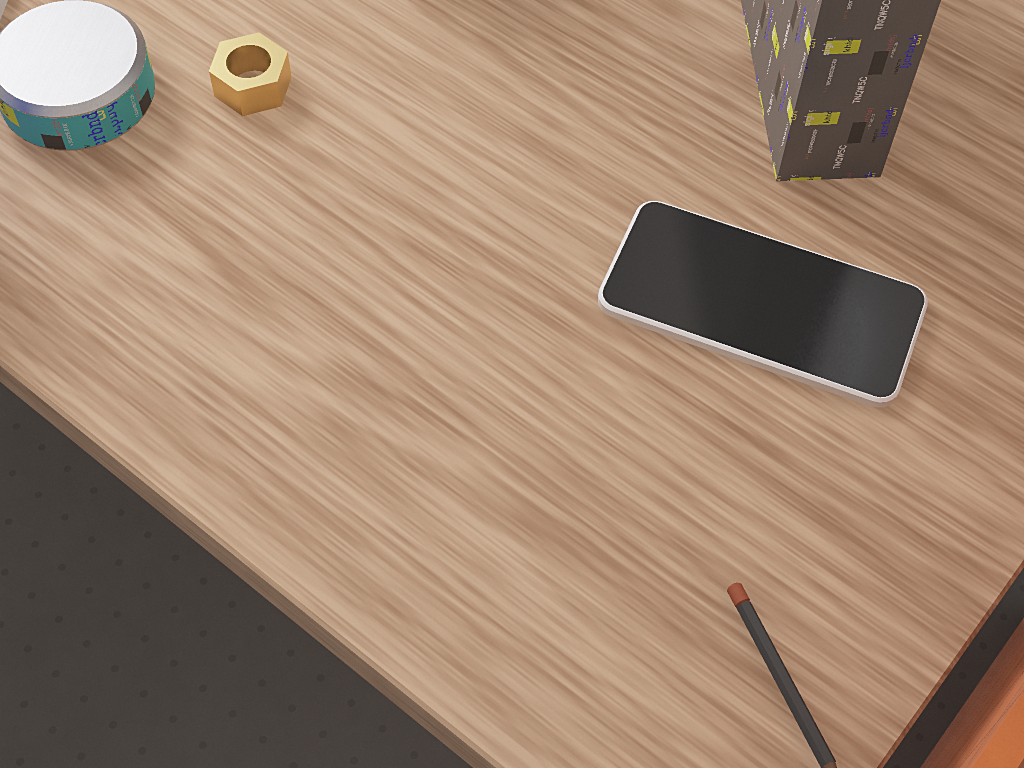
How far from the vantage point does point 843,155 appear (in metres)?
0.813

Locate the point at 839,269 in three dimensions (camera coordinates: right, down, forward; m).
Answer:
(0.168, -0.059, 0.789)

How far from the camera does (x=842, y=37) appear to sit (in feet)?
2.420

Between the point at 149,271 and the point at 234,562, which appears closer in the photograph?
the point at 234,562

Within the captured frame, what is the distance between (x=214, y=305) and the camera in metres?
0.781

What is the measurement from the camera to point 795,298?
0.779 m

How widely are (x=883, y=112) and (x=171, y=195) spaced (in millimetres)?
375

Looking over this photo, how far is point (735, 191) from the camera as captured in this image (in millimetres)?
825

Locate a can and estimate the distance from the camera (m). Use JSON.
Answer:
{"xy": [74, 75], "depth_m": 0.815}

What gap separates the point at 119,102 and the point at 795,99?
354mm

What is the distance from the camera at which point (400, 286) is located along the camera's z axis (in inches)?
31.08

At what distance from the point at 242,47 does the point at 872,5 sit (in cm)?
34.3

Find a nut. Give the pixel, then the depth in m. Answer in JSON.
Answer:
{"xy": [246, 60], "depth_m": 0.858}

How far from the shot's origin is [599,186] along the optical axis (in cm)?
82.6

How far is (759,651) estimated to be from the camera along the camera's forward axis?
2.242 ft

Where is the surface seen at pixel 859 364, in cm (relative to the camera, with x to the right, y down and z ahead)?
(17.1, -1.0, 75.9)

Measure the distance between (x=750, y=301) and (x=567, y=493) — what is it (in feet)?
0.466

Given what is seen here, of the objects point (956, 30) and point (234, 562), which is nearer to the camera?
point (234, 562)

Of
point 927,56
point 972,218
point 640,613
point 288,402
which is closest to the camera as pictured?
point 640,613
